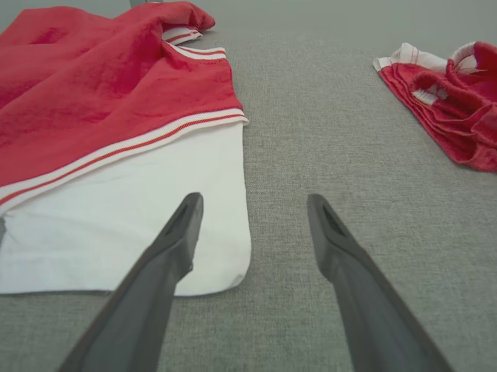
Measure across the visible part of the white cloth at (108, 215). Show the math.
Physical span ≈ 13.7 cm
Edges: (5, 223), (246, 206)
Span in pixels = √((246 - 5)² + (223 - 206)²) = 242 px
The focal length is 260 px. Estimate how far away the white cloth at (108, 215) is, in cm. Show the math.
Distance from the camera = focal length · physical span / span in pixels = 260 · 13.7 / 242 = 14.7 cm
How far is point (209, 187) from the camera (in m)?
0.160
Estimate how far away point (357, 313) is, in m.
0.065
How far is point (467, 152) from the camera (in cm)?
18.2
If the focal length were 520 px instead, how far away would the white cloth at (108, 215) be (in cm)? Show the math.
Distance from the camera = focal length · physical span / span in pixels = 520 · 13.7 / 242 = 29.4 cm
